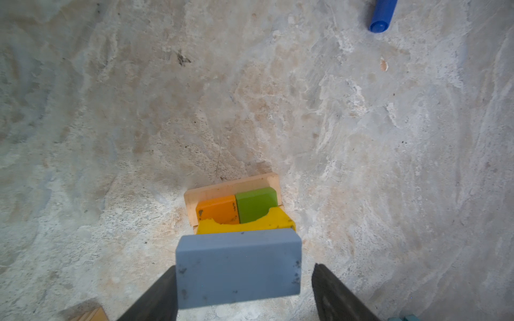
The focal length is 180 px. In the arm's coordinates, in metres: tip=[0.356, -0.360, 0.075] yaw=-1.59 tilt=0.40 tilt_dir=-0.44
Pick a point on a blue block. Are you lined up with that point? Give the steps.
Blue block: pixel (239, 258)
Going straight down, the gripper lands at: (246, 275)
Gap right in the picture ≈ -0.004 m
Gap up in the picture ≈ 0.014 m
Picture right, in the arm's axes = (cos(yaw), sin(yaw)) = (cos(-1.59), sin(-1.59)) = (-0.019, -1.000)
Picture up, in the arm's axes = (-sin(yaw), cos(yaw)) = (1.000, -0.019)
Move = gap right × picture right + gap up × picture up = -0.004 × (-0.019, -1.000) + 0.014 × (1.000, -0.019) = (0.014, 0.004) m
New position = tip + move = (0.356, -0.360) + (0.014, 0.004) = (0.370, -0.356) m
Distance to move = √(0.014² + 0.004²) = 0.015 m
Lined up (within 0.02 m)? 0.015 < 0.02, so yes
